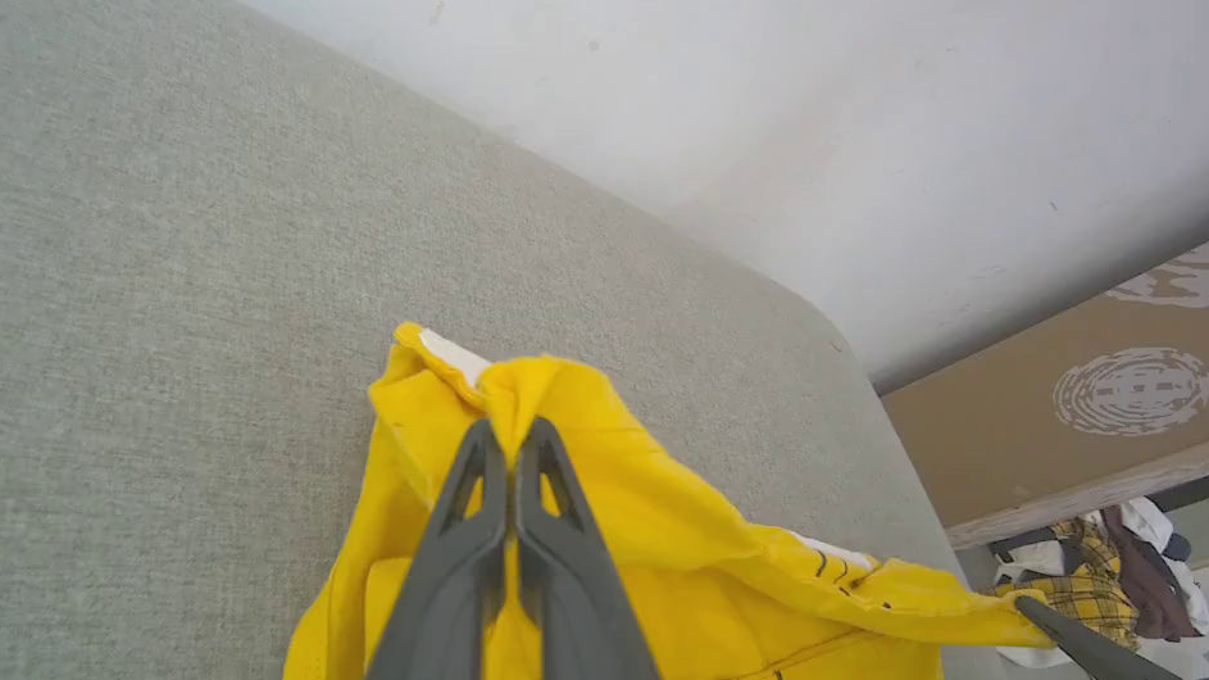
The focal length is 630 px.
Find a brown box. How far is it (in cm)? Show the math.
Location: (1181, 377)
Endpoints: (1118, 286), (1208, 472)
Span in the image = sqrt((1208 - 1118)**2 + (472 - 286)**2) = 207 px
Actual span ~ 25.5 cm
Depth = focal length * actual span / span in the image = 630 * 25.5 / 207 = 77.6 cm
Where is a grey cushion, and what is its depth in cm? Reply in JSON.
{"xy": [92, 221], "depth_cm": 20.7}
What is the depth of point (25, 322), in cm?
17.8
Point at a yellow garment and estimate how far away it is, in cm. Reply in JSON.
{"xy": [794, 634], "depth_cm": 31.5}
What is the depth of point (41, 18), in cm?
24.7
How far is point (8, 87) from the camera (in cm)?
21.7
